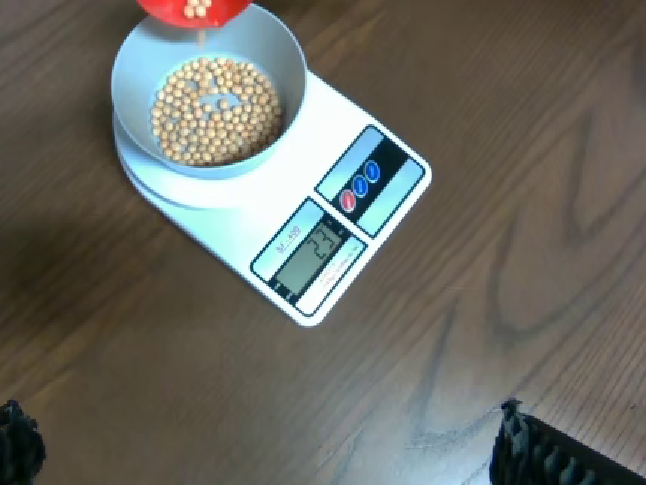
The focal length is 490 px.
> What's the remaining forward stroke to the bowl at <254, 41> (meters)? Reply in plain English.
The fingertips would draw even with the bowl at <254, 41> after a forward move of 0.29 m.
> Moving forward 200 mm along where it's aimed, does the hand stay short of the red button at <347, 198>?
Yes.
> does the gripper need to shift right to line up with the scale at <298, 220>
Yes.
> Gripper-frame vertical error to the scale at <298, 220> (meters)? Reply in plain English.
The gripper's vertical error to the scale at <298, 220>, expressed in its own frame, is 0.05 m down.
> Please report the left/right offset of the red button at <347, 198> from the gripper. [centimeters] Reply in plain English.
The off-center distance of the red button at <347, 198> from the gripper centerline is 6 cm right.
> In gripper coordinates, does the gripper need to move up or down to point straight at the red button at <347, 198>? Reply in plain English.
In the end effector's frame, pointing straight at the red button at <347, 198> requires the gripper to move down.
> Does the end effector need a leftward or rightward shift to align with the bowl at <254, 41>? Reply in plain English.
Measured against the claw, the bowl at <254, 41> lies left.
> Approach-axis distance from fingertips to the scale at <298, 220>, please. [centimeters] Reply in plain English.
The fingertips would draw even with the scale at <298, 220> after a forward move of 25 cm.
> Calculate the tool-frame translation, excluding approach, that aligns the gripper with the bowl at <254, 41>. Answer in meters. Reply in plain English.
The sideways and vertical offset from the gripper's axis to the bowl at <254, 41> is 0.01 m left and 0.07 m up.
